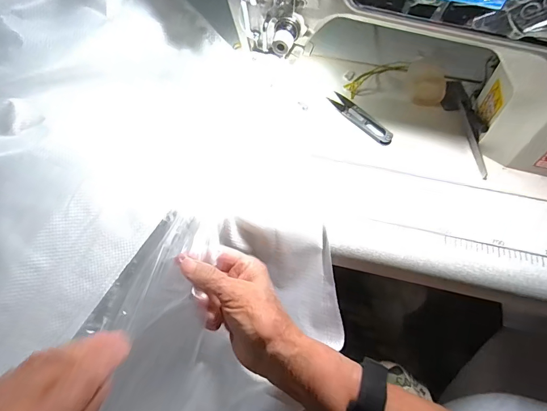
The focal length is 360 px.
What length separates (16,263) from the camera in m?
0.31

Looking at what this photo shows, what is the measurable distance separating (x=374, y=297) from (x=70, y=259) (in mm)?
386

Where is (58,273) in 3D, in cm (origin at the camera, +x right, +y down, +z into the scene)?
(-19.4, 6.2, 32.3)

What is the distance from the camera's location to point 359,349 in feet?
1.59

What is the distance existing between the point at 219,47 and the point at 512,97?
31.1 centimetres

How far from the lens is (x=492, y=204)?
37.0 cm

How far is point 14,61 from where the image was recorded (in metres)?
0.34

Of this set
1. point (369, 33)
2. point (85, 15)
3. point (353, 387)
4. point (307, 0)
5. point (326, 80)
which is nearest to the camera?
point (353, 387)

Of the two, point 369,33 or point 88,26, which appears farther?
point 369,33

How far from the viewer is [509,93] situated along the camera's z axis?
1.144ft

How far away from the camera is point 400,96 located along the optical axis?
44.8cm

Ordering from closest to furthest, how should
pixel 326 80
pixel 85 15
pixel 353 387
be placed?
1. pixel 353 387
2. pixel 85 15
3. pixel 326 80

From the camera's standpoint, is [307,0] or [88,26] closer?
[307,0]

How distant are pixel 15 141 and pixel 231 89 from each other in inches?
8.85

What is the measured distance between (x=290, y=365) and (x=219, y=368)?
16.2 centimetres

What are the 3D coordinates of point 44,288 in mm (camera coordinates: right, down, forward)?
(-203, 73, 318)

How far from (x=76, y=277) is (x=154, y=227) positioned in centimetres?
8.0

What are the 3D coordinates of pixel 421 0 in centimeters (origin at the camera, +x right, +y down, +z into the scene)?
(11.5, -15.9, 27.8)

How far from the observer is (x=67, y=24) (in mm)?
353

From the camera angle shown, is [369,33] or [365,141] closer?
[365,141]

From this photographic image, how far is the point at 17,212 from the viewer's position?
321 mm

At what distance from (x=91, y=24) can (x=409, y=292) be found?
0.50m

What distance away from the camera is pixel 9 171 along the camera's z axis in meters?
0.33
